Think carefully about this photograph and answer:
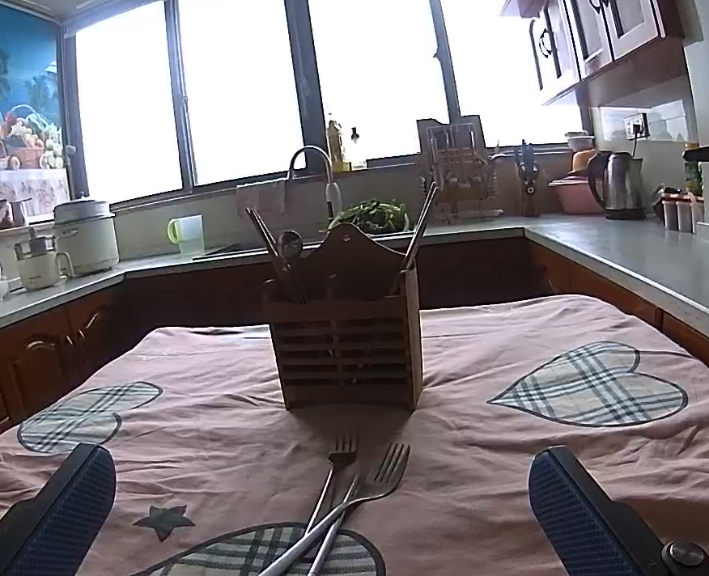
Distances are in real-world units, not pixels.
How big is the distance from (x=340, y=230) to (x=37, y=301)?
1.182m

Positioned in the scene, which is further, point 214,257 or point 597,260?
point 214,257

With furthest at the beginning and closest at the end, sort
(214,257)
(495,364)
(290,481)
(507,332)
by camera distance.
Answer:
(214,257)
(507,332)
(495,364)
(290,481)

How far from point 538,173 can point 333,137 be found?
2.851 feet

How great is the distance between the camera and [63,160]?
230.2 cm

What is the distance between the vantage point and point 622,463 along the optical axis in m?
0.317

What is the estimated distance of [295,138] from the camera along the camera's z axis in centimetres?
230.1

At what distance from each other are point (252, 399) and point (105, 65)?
2.562 meters

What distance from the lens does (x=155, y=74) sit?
7.544 feet

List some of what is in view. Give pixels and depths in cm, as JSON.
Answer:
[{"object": "wooden utensil holder", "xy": [347, 351], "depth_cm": 49.0}, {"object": "pink cloth", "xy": [511, 476], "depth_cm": 33.4}]

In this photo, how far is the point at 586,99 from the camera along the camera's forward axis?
6.534ft

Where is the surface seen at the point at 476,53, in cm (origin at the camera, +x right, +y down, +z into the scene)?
(58.7, -110.3, 212.4)

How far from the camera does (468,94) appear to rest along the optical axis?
2.161 m

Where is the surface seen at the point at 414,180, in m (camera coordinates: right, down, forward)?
(0.255, -0.448, 2.050)

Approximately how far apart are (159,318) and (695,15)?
1.866m

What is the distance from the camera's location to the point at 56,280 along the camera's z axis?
5.224 ft

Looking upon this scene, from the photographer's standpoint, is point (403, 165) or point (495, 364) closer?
point (495, 364)

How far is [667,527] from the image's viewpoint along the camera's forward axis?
0.763 feet
